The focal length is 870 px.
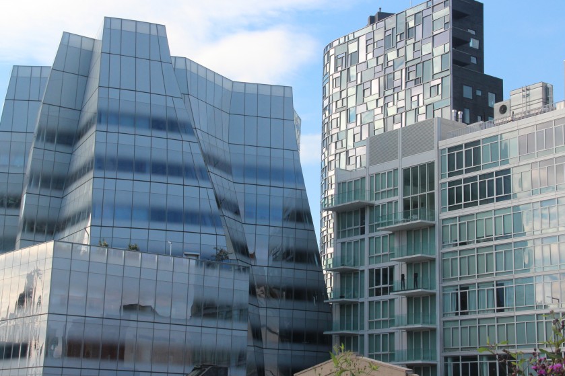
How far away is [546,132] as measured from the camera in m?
67.7

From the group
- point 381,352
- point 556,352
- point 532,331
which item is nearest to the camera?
point 556,352

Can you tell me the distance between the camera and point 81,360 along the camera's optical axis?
68.1 meters

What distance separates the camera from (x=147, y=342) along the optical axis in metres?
71.0

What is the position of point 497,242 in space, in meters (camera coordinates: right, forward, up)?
(17.27, 70.43, -4.38)

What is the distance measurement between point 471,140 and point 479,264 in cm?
1059

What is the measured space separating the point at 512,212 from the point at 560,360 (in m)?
58.0

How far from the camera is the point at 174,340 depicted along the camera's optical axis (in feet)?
237

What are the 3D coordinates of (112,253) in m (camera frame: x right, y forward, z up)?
(-13.90, 71.42, -5.33)

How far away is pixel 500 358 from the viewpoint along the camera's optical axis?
14936mm

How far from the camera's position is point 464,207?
74010 mm

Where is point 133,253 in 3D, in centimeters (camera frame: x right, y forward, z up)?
(-1231, 7243, -546)

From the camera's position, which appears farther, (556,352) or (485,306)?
(485,306)

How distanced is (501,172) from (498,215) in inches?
138

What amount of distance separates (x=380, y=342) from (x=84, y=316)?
2707 centimetres

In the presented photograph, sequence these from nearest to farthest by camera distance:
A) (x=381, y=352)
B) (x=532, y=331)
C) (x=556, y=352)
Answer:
(x=556, y=352) < (x=532, y=331) < (x=381, y=352)

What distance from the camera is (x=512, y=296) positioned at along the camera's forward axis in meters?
68.6

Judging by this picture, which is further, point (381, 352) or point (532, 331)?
point (381, 352)

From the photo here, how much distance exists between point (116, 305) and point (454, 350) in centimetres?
2806

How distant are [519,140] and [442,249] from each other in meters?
11.9

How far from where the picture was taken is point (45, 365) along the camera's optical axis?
66.7m

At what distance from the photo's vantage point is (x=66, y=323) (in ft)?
224
